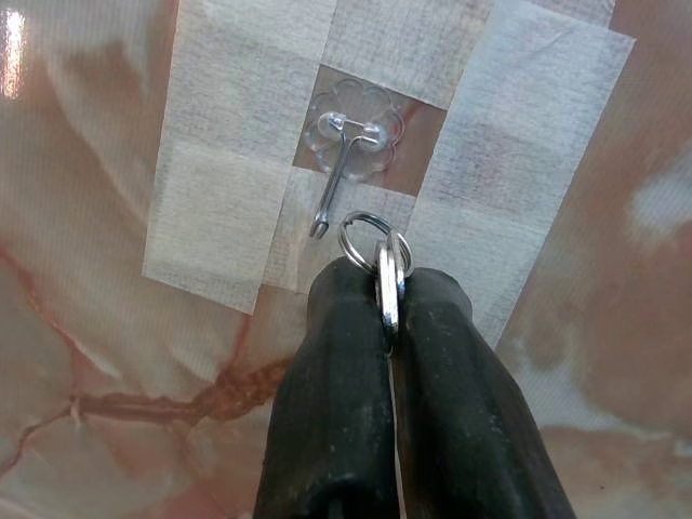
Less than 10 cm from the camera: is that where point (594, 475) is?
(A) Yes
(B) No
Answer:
B
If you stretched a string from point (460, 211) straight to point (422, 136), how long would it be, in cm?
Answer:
2.0 cm
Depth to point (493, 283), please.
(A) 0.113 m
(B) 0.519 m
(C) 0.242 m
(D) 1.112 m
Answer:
A
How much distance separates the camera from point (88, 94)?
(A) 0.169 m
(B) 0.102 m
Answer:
B
